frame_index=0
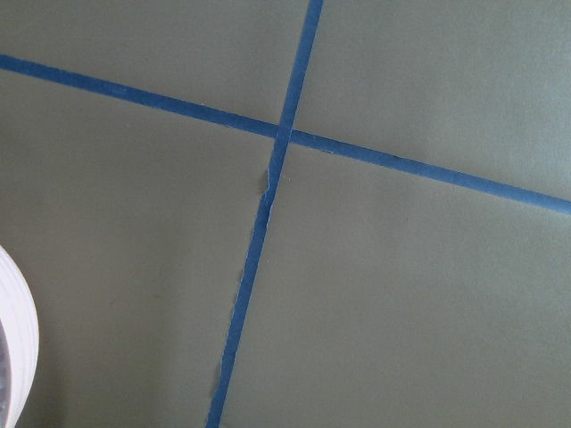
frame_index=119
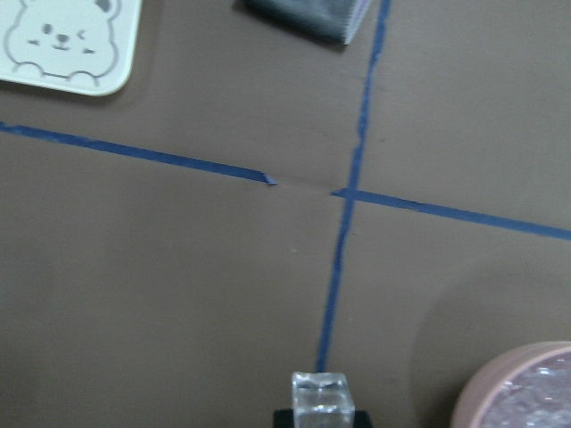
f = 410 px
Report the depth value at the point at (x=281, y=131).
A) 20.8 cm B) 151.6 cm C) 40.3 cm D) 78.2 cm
C) 40.3 cm
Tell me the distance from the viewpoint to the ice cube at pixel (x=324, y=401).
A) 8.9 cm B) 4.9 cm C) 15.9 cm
C) 15.9 cm
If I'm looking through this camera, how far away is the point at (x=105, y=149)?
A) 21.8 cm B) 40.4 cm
B) 40.4 cm
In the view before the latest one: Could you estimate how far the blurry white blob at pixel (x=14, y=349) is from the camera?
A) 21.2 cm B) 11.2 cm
A) 21.2 cm
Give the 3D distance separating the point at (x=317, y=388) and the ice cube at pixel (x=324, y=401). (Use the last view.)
0.6 cm.
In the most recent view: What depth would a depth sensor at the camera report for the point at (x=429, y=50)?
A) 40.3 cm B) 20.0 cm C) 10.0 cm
A) 40.3 cm
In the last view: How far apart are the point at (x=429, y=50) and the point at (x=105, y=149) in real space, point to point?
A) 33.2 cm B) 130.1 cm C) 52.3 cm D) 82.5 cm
A) 33.2 cm
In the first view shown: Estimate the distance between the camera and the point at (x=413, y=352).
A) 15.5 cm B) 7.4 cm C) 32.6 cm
C) 32.6 cm
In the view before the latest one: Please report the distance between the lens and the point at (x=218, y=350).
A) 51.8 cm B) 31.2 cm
B) 31.2 cm
